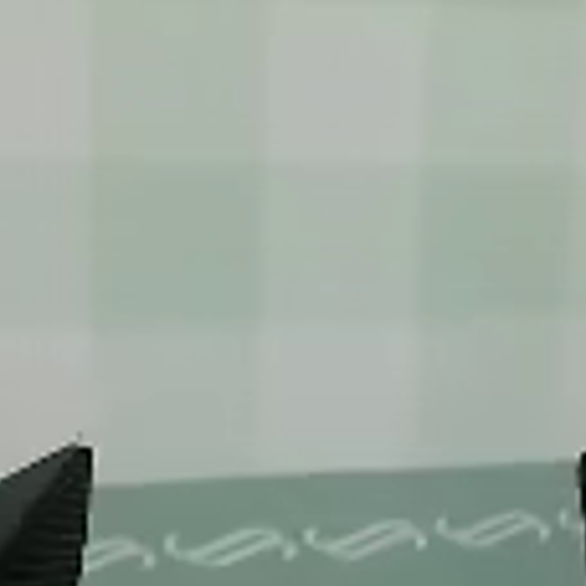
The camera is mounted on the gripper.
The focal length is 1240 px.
The distance between the lens and the spot at (x=449, y=295) is 30.7 centimetres.
From where the picture was taken, the spot at (x=439, y=197) is about 30.2 centimetres away.
From where the picture was taken, the spot at (x=7, y=285) is about 28.1 centimetres away.
The camera sees the spot at (x=439, y=74) at a depth of 29.6 centimetres.
The spot at (x=501, y=64) and the spot at (x=357, y=346) sit about 7.8 centimetres from each other.
As far as I can tell, the spot at (x=501, y=64) is 29.9 centimetres from the camera.
The photo places the spot at (x=259, y=413) at a depth of 30.2 centimetres.
